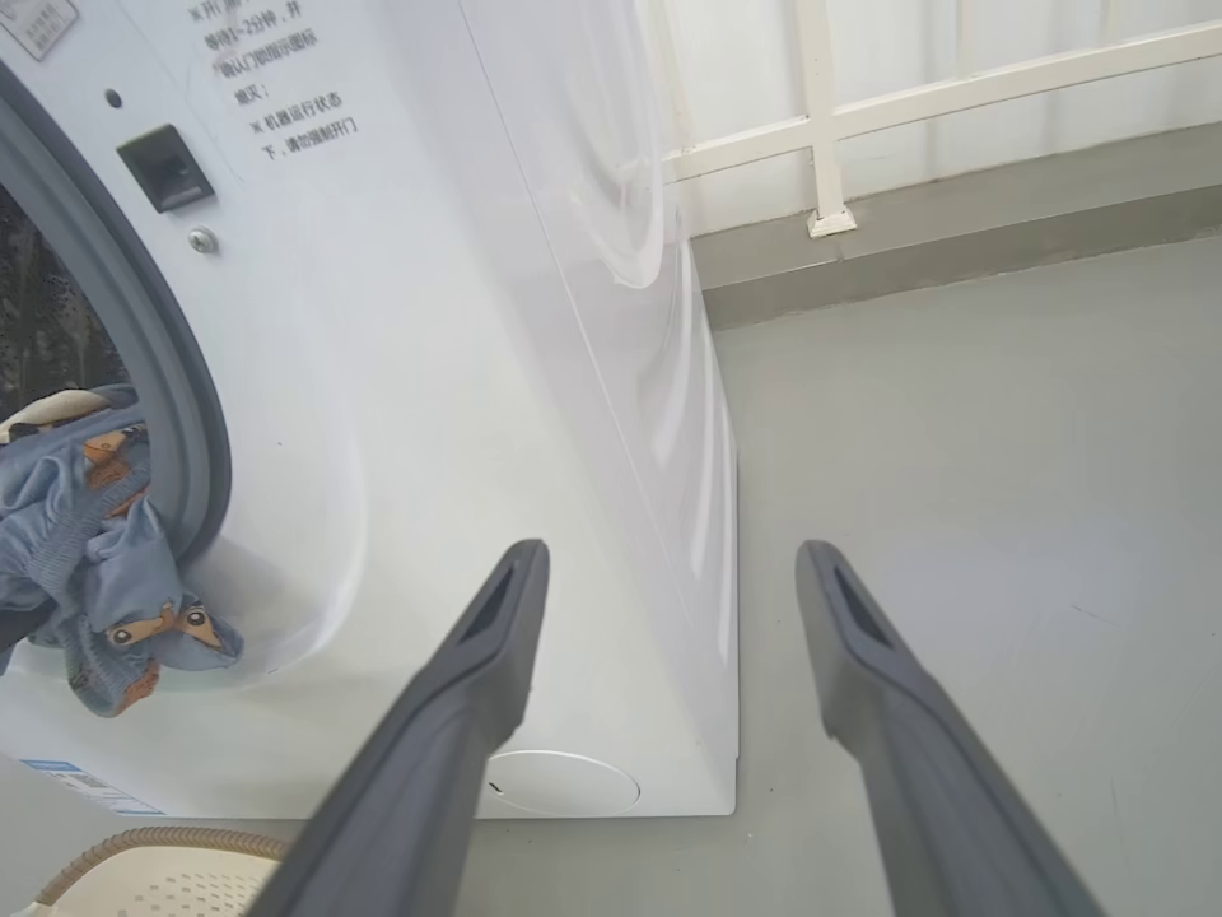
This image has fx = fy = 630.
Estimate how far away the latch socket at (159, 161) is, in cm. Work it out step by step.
Actual span ≈ 2.2 cm
Edges: (143, 135), (186, 205)
Span in the image = sqrt((186 - 143)^2 + (205 - 135)^2) = 82 px
Distance = focal length * actual span / span in the image = 630 * 2.2 / 82 = 16.9 cm
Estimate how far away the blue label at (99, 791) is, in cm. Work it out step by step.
Actual span ≈ 10.0 cm
Edges: (38, 759), (148, 817)
Span in the image = sqrt((148 - 38)^2 + (817 - 759)^2) = 124 px
Distance = focal length * actual span / span in the image = 630 * 10.0 / 124 = 50.8 cm
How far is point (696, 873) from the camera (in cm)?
40.4
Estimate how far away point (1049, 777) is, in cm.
39.2
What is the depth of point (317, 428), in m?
0.241
